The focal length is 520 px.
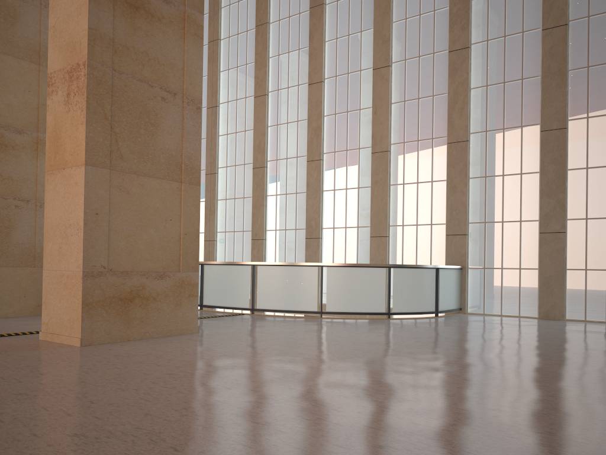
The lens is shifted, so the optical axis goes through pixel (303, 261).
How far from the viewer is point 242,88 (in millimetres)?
26429

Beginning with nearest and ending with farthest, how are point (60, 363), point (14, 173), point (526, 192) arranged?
1. point (60, 363)
2. point (14, 173)
3. point (526, 192)

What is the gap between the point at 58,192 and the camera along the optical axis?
10711 millimetres

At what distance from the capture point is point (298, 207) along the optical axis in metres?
24.2

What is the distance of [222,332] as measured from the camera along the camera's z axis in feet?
41.9

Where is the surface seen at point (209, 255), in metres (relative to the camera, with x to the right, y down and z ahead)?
(-4.87, -0.36, 27.38)

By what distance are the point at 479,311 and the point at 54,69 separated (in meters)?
15.5

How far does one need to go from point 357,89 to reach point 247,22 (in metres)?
7.82

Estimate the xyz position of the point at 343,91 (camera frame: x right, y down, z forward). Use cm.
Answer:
(177, -745, 2293)

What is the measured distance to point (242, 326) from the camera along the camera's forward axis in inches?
557

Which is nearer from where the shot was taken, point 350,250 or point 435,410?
point 435,410

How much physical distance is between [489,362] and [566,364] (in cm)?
131

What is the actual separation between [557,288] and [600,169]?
13.5 feet

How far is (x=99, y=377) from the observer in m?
7.38

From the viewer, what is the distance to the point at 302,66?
24.3m

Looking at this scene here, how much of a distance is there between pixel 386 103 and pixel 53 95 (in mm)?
14018

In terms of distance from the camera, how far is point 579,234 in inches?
686

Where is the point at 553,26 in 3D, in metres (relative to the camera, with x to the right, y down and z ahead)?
(8.54, -8.01, 17.88)

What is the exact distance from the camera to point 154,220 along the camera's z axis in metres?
11.5

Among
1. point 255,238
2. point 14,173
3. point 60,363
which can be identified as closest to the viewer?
point 60,363

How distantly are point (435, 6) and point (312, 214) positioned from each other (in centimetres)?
971

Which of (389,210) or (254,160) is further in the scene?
(254,160)

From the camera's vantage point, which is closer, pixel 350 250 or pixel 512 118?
pixel 512 118
